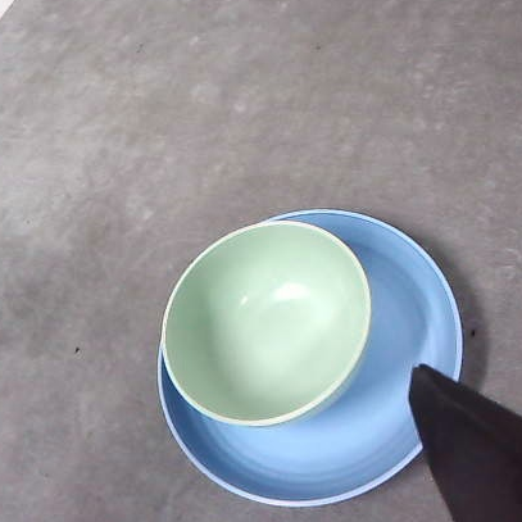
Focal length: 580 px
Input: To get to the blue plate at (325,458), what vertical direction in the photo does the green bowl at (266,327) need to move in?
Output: down
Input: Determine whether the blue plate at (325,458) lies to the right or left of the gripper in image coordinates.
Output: right
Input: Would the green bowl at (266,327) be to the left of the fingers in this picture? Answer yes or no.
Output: No
